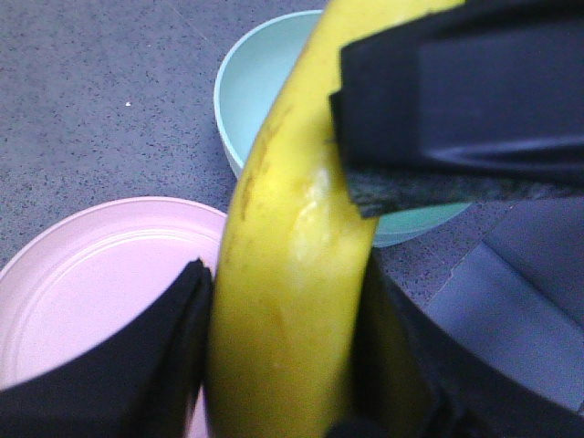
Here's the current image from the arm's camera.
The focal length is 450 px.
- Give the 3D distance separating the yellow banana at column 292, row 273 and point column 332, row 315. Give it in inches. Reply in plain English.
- Between the yellow banana at column 292, row 273 and point column 332, row 315, the distance is 0.6 inches.
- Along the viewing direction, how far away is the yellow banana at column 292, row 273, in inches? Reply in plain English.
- The yellow banana at column 292, row 273 sits 3.9 inches from the camera.
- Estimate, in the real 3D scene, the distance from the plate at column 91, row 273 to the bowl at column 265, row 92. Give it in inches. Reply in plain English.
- The distance from the plate at column 91, row 273 to the bowl at column 265, row 92 is 7.5 inches.
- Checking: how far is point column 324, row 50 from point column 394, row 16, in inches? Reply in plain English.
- The 3D distance between point column 324, row 50 and point column 394, row 16 comes to 0.7 inches.
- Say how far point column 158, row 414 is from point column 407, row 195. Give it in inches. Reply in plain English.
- From point column 158, row 414 to point column 407, row 195 it is 2.4 inches.
